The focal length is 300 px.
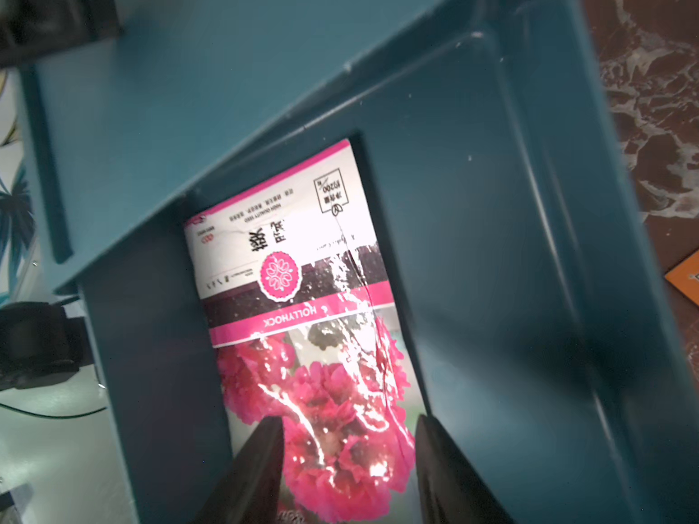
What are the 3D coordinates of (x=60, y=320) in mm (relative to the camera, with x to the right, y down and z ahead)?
(-330, 63, 344)

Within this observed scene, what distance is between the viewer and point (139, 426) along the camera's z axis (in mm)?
132

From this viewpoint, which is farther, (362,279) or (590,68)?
(362,279)

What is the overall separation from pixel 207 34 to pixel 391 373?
131mm

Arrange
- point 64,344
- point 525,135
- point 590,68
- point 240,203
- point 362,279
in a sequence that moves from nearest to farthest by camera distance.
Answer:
point 590,68, point 525,135, point 362,279, point 240,203, point 64,344

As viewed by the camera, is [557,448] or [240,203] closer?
[557,448]

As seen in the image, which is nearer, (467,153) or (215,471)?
(467,153)

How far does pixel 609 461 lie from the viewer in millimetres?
111

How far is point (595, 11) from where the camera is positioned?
22.9cm

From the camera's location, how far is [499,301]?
0.386 ft

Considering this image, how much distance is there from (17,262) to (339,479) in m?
0.774

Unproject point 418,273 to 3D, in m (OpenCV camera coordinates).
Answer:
(0.029, 0.004, 0.128)

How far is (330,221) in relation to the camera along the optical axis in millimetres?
140

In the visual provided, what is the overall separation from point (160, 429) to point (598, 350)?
18.1 centimetres

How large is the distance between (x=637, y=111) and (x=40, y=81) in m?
0.353

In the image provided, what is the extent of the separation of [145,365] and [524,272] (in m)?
0.166

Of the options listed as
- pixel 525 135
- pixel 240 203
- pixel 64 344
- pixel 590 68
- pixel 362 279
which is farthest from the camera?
pixel 64 344

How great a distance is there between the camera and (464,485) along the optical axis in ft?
0.219

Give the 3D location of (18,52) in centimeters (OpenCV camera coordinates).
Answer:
(-8.2, -4.8, 7.4)

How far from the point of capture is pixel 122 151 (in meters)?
0.104

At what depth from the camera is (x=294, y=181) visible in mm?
145

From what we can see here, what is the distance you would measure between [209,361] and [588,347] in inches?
6.87

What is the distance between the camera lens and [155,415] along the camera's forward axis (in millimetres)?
139
